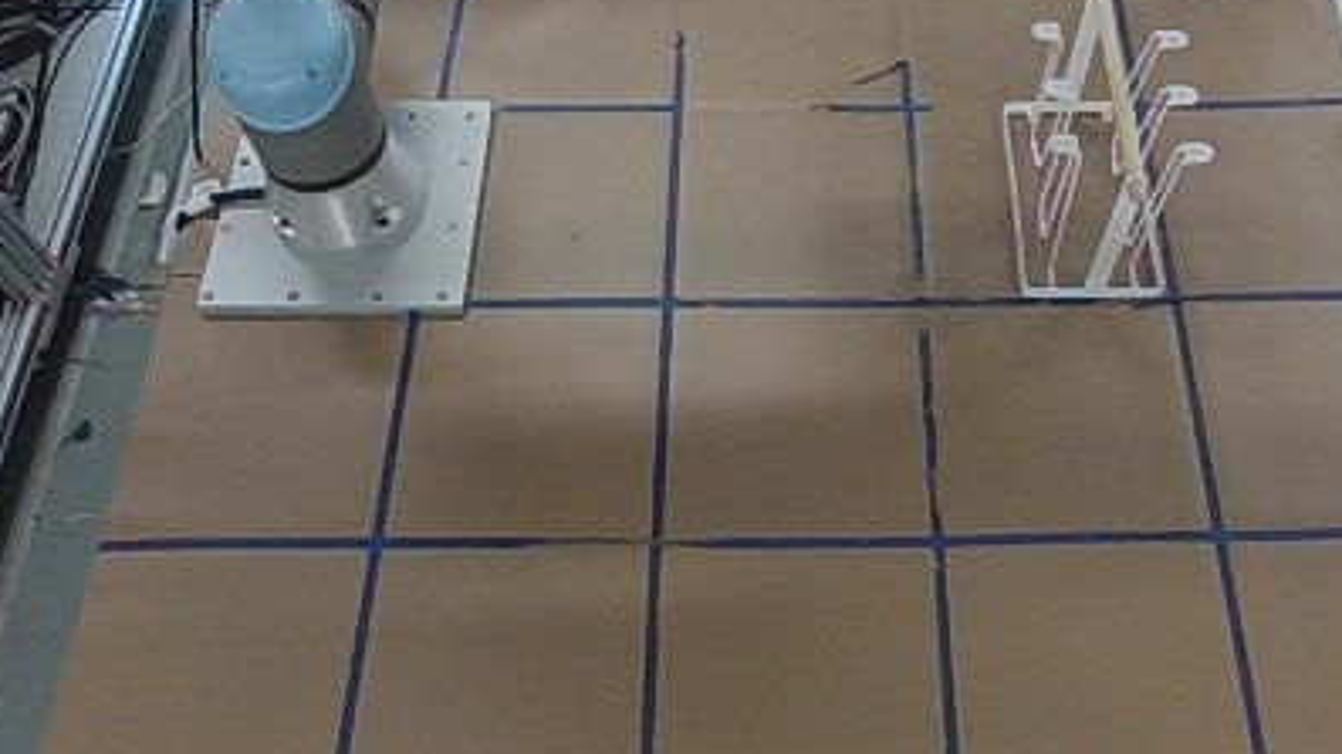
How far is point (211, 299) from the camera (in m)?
1.178
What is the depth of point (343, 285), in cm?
118.0
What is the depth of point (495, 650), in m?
1.016
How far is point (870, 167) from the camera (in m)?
1.259
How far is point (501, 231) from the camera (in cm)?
122.0
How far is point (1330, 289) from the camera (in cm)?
117.8
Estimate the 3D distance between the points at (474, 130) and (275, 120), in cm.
25.0
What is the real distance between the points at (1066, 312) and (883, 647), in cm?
36.8
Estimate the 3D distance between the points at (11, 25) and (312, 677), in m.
1.794
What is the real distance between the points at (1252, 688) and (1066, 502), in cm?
20.7
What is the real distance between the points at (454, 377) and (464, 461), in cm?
8.8
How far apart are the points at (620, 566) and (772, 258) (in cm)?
33.6
